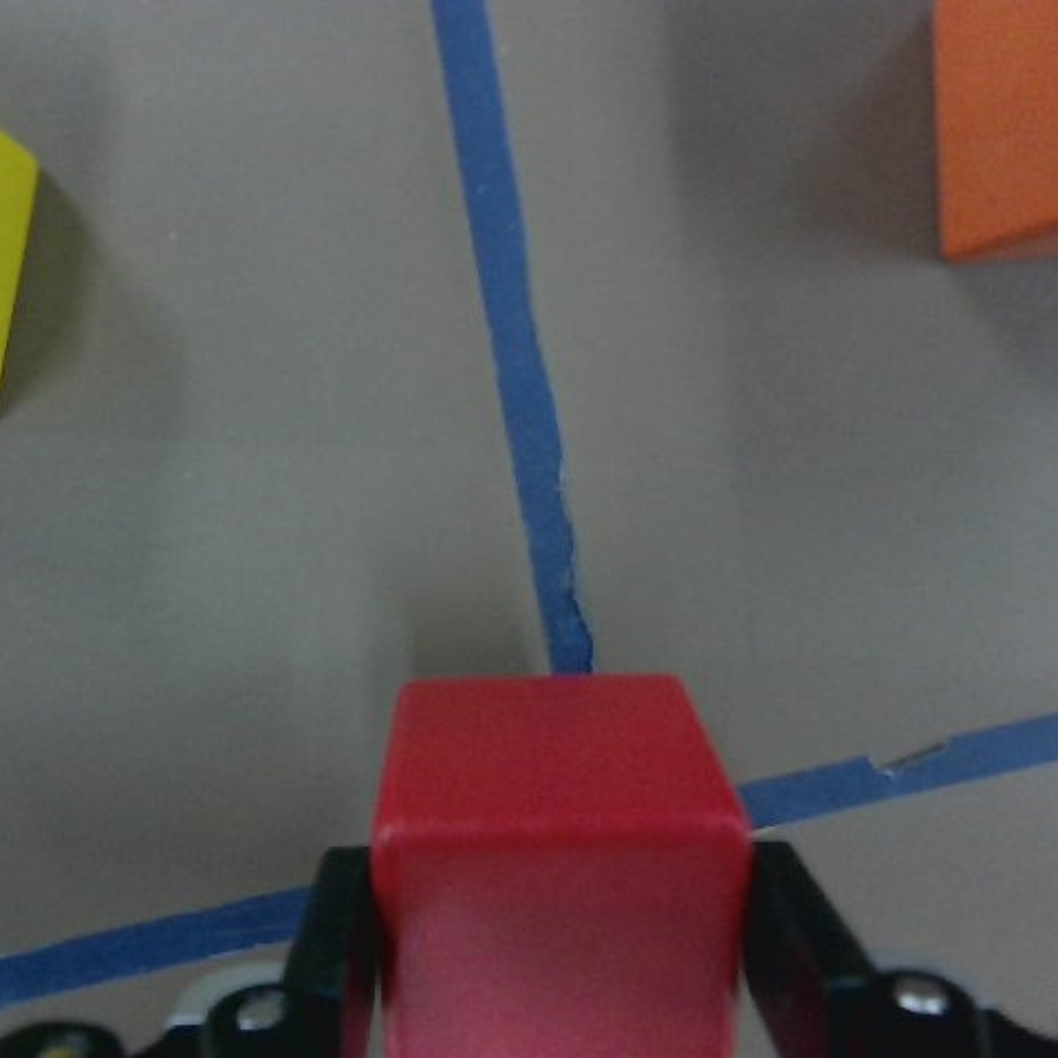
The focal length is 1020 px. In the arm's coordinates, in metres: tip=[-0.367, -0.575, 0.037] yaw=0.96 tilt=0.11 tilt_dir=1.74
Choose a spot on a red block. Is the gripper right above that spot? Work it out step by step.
Red block: pixel (560, 860)
Where the gripper would land: (554, 899)
Offset right in the picture ≈ -0.002 m
Offset up in the picture ≈ 0.015 m
Picture right, in the arm's axes = (cos(yaw), sin(yaw)) = (cos(0.96), sin(0.96)) = (0.574, 0.819)
Picture up, in the arm's axes = (-sin(yaw), cos(yaw)) = (-0.819, 0.574)
Move = offset right * picture right + offset up * picture up = -0.002 * (0.574, 0.819) + 0.015 * (-0.819, 0.574) = (-0.013, 0.007) m
Goal = tip + move = (-0.367, -0.575) + (-0.013, 0.007) = (-0.380, -0.568) m
Length of the move = sqrt((-0.013)^2 + 0.007^2) = 0.015 m
Lined up (within 0.02 m)? 0.015 < 0.02, so yes
